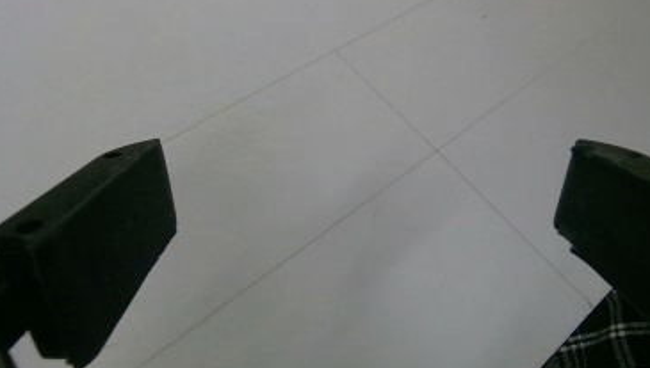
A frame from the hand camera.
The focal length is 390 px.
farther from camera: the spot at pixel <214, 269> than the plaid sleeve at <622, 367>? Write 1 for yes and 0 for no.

0

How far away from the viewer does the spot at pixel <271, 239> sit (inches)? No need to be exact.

7

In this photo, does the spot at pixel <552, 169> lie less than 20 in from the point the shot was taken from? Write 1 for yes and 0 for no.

1

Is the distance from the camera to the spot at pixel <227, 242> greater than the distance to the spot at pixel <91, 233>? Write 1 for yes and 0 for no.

1

